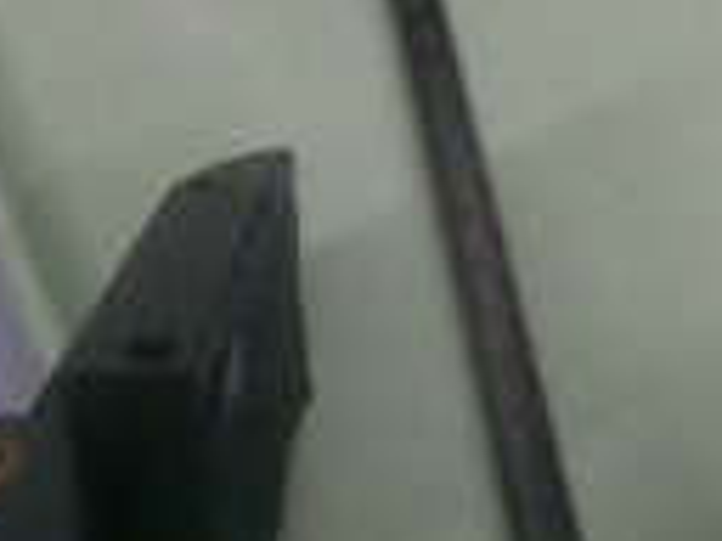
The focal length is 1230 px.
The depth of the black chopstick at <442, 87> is 12cm.
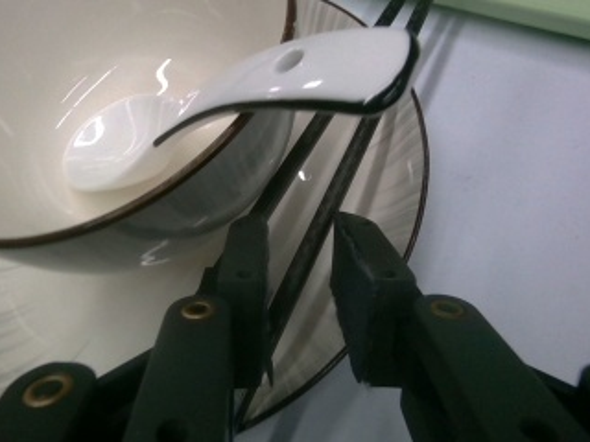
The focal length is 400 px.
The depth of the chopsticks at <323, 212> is 13cm.
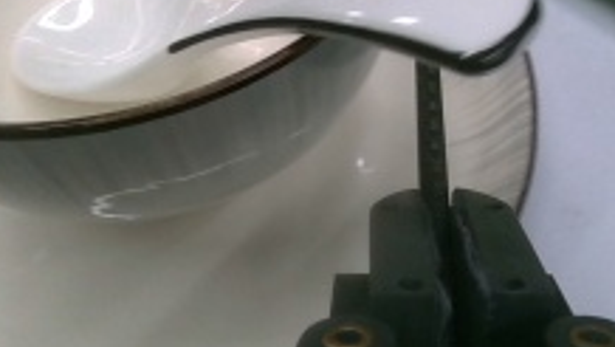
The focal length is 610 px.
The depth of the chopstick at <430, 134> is 11cm.
